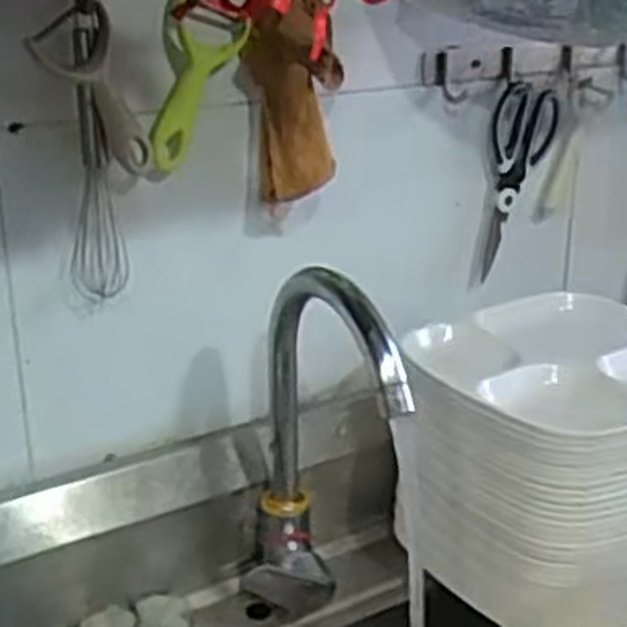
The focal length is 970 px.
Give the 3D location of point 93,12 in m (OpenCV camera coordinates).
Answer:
(-0.155, -0.211, 0.681)

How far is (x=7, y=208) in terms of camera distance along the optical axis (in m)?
0.708

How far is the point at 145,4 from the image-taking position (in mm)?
701

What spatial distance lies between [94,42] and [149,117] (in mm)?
69

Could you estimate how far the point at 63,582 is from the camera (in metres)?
0.781

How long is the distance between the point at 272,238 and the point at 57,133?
21.2 centimetres

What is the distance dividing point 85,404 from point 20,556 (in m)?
0.127

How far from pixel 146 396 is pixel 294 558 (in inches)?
7.14

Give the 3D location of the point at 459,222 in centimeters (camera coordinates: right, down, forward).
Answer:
(14.5, -9.0, 96.9)

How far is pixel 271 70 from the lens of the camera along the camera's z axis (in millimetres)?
766

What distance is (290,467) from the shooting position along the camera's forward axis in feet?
2.664

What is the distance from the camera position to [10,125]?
0.691 meters

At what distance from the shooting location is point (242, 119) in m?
0.789

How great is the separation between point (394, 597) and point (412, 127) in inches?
16.57

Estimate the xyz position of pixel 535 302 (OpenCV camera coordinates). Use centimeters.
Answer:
(21.1, -1.1, 92.5)

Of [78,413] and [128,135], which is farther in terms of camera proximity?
[78,413]

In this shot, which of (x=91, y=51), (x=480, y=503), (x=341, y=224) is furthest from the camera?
(x=341, y=224)

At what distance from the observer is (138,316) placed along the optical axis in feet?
2.586

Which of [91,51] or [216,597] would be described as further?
[216,597]

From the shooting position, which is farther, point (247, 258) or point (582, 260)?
point (582, 260)

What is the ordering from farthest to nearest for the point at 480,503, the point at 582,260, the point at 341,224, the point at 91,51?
the point at 582,260 > the point at 341,224 > the point at 480,503 > the point at 91,51

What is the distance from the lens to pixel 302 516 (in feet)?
2.706

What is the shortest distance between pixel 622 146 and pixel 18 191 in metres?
0.664
